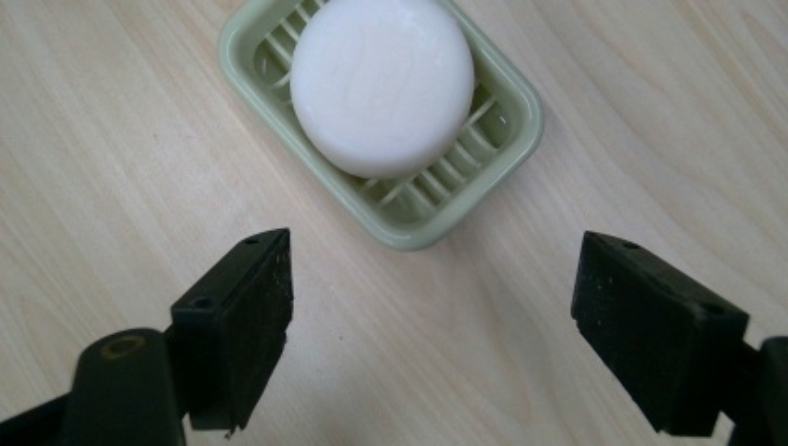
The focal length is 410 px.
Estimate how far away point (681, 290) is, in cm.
6.9
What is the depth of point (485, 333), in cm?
18.7
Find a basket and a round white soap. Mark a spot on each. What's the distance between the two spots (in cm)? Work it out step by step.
Basket: at (409, 209), depth ≈ 17.2 cm
Round white soap: at (381, 80), depth ≈ 13.4 cm
Difference across the image ≈ 4.3 cm
Depth difference = 17.2 − 13.4 = 3.8 cm
Total distance = √(difference across the image² + depth difference²) = √(4.3² + 3.8²) = 5.7 cm
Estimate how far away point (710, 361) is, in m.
0.064
